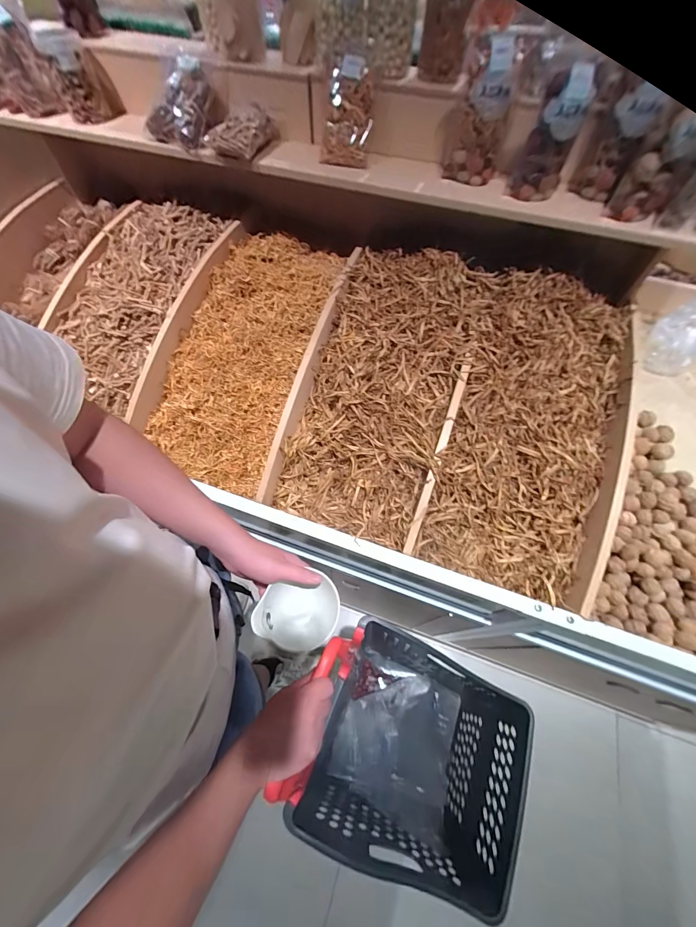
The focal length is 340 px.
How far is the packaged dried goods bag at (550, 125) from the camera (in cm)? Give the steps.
Endpoints: (583, 61), (523, 201)
Physical size ≈ 24.7 cm
Size in the image = sqrt((583 - 523)^2 + (201 - 61)^2) = 152 px
Distance = focal length * physical size / size in the image = 340 * 24.7 / 152 = 55.2 cm
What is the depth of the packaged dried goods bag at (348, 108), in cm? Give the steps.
Endpoints: (354, 48), (341, 166)
Physical size ≈ 21.1 cm
Size in the image = sqrt((354 - 341)^2 + (166 - 48)^2) = 119 px
Distance = focal length * physical size / size in the image = 340 * 21.1 / 119 = 60.3 cm
